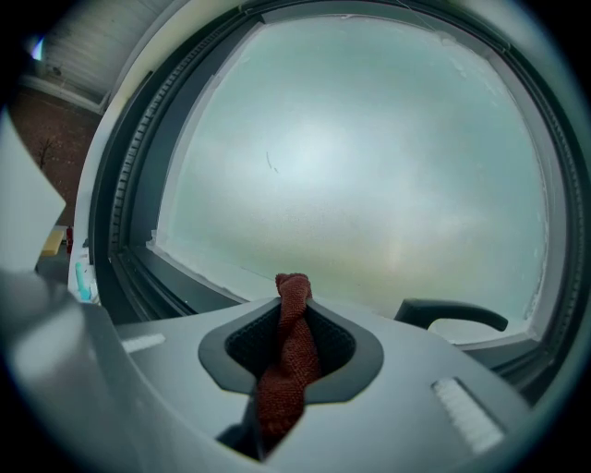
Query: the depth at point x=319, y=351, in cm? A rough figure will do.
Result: It's roughly 7cm from the lens.
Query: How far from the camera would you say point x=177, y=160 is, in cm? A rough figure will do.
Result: Its depth is about 20cm.
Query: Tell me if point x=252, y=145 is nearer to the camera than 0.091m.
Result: no
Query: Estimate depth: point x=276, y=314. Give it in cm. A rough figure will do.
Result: 9cm.
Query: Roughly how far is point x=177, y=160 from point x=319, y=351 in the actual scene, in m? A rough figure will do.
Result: Just about 0.34m.
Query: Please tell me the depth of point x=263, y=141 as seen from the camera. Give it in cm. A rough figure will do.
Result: I'd estimate 15cm.
